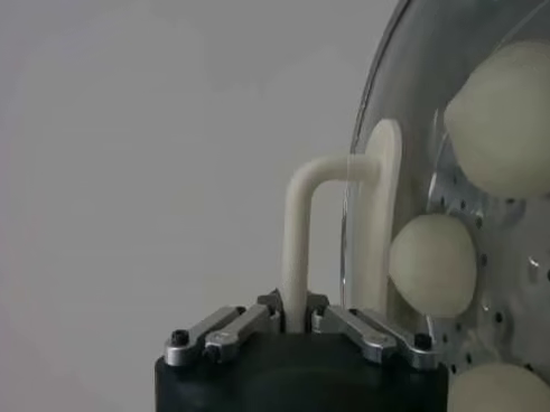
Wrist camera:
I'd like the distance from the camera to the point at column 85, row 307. About 55.2 cm.
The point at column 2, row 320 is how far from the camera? About 54.8 cm.
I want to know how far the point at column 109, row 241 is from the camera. About 53.9 cm.
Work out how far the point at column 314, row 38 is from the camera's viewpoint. About 47.9 cm.
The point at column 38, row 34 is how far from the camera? About 49.1 cm.
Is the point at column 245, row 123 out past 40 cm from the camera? Yes.
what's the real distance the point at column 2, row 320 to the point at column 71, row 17 About 44.7 cm.
